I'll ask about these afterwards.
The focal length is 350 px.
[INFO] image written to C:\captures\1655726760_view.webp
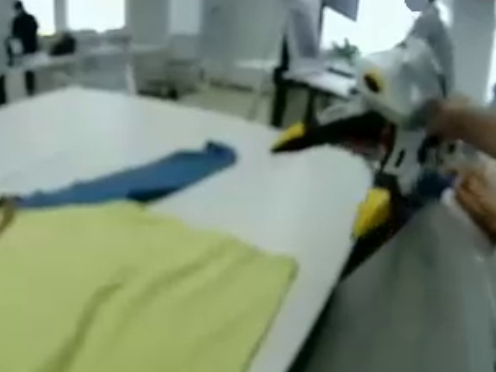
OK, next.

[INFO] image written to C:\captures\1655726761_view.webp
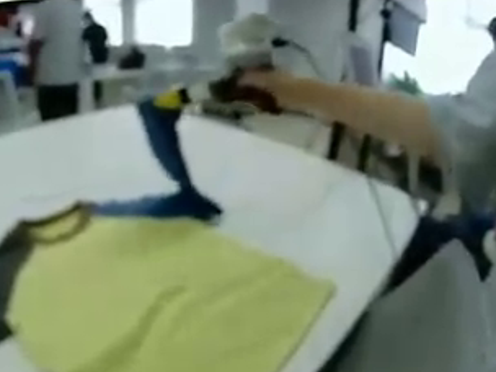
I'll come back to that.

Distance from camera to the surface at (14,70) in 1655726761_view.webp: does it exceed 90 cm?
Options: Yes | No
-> Yes
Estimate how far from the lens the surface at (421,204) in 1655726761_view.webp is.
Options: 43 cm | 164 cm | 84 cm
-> 84 cm
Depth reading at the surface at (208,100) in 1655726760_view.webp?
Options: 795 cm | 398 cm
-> 398 cm
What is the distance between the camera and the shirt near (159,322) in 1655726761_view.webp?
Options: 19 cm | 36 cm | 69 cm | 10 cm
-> 36 cm
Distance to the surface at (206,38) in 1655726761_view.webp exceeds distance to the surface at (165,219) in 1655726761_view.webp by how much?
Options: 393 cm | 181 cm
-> 393 cm
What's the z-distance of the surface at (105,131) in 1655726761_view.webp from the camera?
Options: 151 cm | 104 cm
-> 104 cm
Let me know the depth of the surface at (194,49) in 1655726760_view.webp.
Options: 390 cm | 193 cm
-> 390 cm
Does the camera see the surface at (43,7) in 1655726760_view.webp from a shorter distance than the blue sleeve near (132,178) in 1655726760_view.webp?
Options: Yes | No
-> No
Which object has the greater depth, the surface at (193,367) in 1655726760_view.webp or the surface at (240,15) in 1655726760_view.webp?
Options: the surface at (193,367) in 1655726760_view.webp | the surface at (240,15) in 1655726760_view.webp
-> the surface at (240,15) in 1655726760_view.webp
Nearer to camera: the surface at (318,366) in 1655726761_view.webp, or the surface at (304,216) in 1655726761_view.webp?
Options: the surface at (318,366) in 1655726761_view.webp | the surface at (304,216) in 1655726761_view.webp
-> the surface at (318,366) in 1655726761_view.webp
